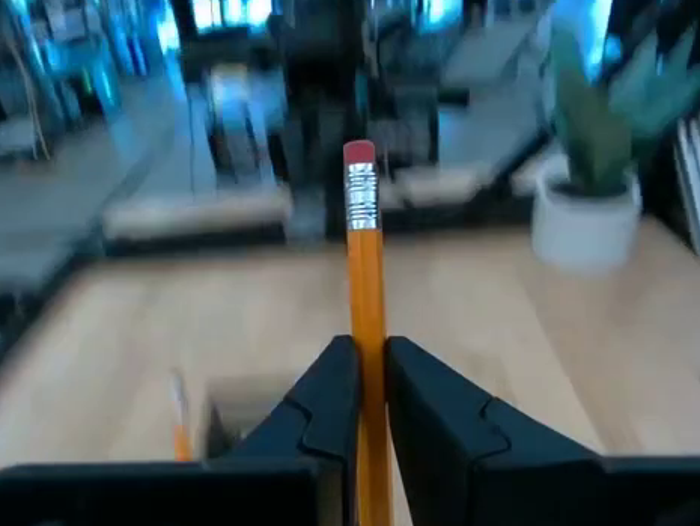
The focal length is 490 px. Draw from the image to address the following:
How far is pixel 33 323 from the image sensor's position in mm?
525

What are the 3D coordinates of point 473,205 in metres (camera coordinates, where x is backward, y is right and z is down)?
(-0.584, 0.144, -0.067)

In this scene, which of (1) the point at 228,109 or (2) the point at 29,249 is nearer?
(1) the point at 228,109

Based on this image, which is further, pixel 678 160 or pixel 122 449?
pixel 678 160

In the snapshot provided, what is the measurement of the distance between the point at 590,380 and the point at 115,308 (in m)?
0.487

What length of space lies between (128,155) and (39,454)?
3461 millimetres

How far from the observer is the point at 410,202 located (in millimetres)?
637

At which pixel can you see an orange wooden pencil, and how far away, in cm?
(362, 247), 10.4 cm

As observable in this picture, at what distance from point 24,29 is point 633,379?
453.4cm

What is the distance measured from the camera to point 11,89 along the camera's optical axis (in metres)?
3.639

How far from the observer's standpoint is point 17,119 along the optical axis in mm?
3763

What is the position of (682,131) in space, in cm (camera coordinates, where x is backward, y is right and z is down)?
(-52.5, 34.6, -13.7)

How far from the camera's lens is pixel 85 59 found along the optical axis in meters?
3.891

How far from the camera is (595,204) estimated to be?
49.4 centimetres

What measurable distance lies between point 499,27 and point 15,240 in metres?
2.588

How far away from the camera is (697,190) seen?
0.520 metres

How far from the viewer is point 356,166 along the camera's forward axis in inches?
4.10

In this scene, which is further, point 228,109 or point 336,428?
point 228,109
